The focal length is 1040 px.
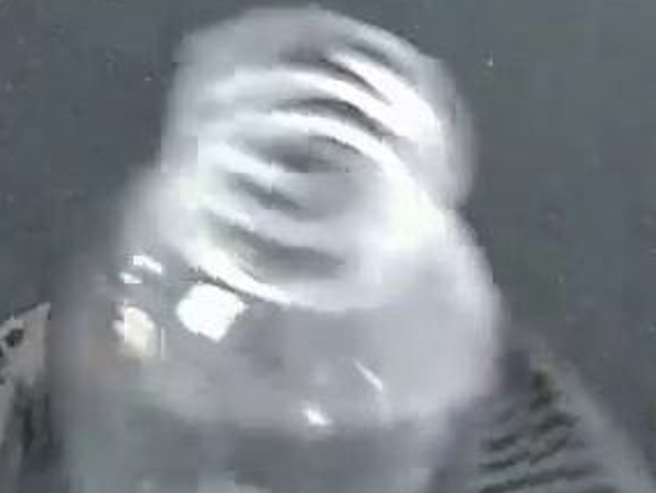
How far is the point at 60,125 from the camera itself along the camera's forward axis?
201 mm

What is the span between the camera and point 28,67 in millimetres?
205

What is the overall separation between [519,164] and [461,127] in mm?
15

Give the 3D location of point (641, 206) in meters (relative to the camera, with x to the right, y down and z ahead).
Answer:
(0.067, -0.009, 0.240)

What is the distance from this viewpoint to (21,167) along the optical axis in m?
0.19

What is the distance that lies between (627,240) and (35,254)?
0.12 metres

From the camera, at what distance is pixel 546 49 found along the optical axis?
25.6 cm

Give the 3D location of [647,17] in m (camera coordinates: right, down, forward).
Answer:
(0.079, -0.058, 0.274)

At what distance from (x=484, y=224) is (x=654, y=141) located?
0.06 metres

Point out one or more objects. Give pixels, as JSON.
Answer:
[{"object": "clear uncapped bottle", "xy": [268, 351]}]

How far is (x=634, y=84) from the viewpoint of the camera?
259 mm

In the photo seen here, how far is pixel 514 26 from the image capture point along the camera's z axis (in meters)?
0.26

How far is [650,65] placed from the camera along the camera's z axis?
10.42 inches

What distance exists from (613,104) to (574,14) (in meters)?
0.03

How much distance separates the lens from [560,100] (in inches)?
9.79
